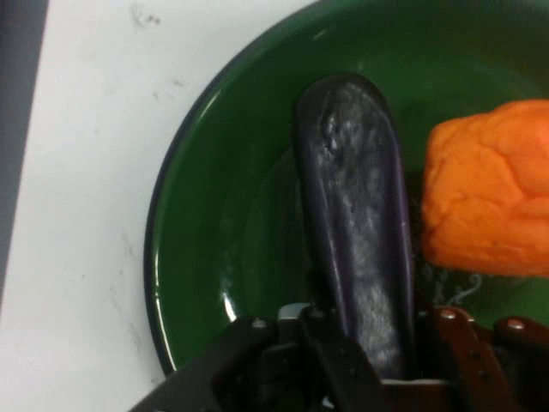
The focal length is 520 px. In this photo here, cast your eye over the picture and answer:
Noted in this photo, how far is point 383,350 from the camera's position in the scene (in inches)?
5.63

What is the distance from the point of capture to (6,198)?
274mm

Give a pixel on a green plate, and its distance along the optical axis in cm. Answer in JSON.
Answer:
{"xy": [197, 257], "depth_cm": 23.2}

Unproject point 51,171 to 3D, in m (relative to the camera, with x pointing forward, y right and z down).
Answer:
(0.271, -0.116, -0.018)

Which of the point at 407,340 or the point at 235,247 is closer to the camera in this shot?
the point at 407,340

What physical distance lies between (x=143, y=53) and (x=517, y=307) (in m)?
0.213

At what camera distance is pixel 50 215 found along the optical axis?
268mm

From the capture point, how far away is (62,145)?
0.893 feet

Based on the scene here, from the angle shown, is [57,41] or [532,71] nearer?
[532,71]

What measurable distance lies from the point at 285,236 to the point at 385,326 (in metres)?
0.095

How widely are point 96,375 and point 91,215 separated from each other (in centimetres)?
7.8

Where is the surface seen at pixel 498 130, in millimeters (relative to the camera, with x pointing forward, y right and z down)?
(168, 72, -24)

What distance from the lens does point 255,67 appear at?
0.732ft

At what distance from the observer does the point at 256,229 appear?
9.38 inches

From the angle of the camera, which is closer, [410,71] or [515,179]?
[515,179]

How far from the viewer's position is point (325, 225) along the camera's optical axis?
15.1 centimetres

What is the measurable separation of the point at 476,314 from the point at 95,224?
0.598 ft

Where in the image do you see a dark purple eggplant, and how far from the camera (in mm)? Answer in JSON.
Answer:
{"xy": [358, 249], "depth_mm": 150}

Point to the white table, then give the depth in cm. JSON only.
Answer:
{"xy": [77, 215], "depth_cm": 26.5}

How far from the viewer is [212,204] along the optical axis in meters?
0.235
